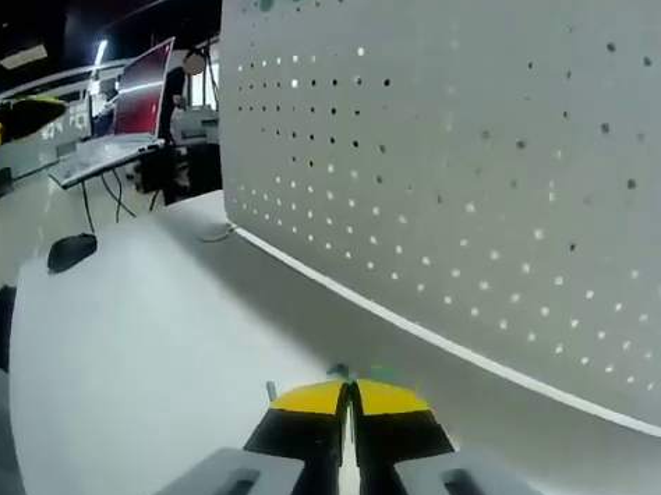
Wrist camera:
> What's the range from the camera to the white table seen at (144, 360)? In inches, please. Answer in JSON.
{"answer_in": 8.2}
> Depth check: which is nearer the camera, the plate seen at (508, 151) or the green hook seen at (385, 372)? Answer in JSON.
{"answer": "plate"}
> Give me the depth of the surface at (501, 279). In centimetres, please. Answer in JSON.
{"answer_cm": 18.3}
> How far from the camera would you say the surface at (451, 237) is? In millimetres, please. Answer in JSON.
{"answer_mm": 201}
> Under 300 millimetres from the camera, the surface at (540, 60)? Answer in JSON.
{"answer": true}
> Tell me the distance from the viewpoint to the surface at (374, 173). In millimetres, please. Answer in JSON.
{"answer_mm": 228}
